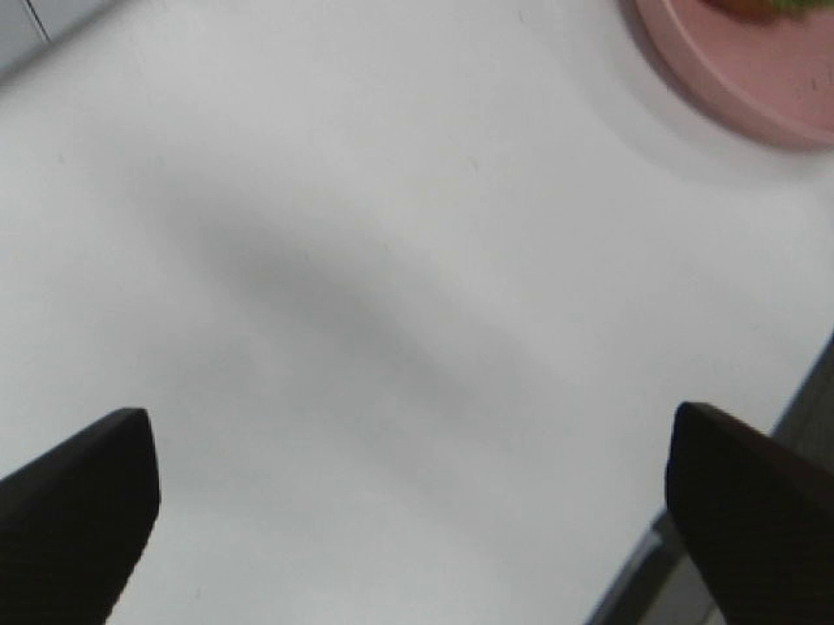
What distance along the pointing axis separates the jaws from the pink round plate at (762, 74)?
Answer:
Close to 29.0 centimeters.
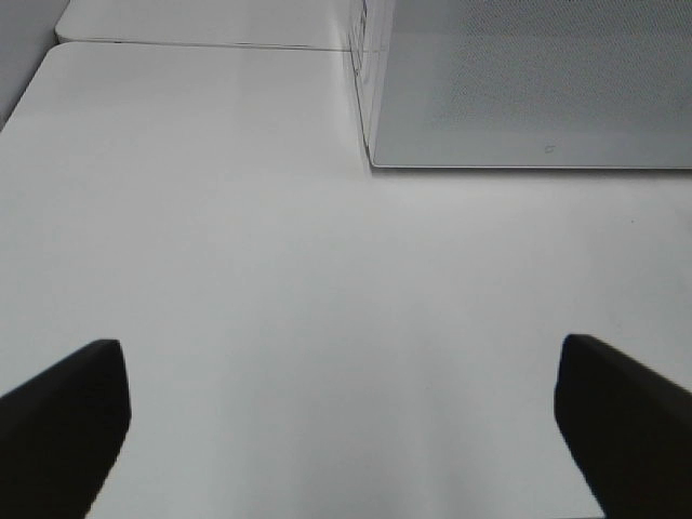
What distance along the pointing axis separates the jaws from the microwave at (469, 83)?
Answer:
Close to 34.0 centimeters.
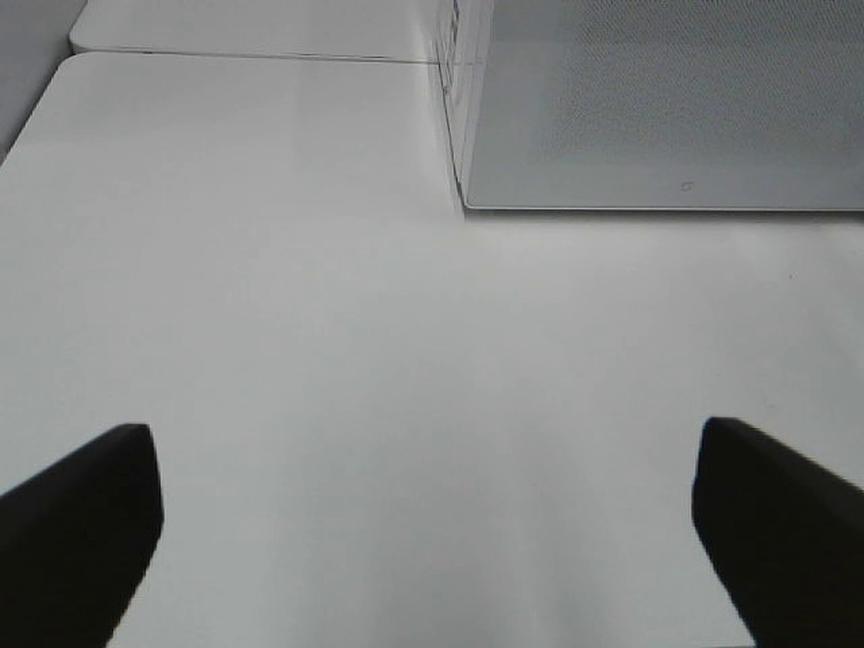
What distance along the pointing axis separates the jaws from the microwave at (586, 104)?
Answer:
Close to 33.9 centimeters.
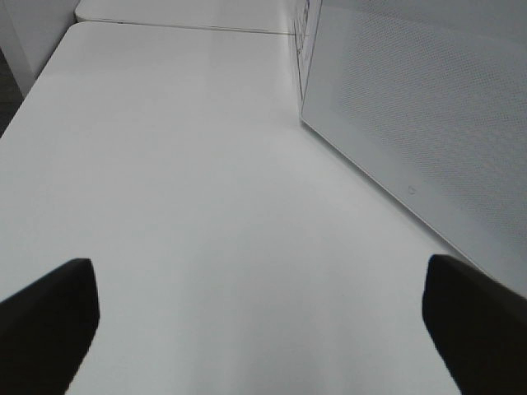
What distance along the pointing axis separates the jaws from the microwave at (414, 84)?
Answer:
Close to 24.8 centimeters.
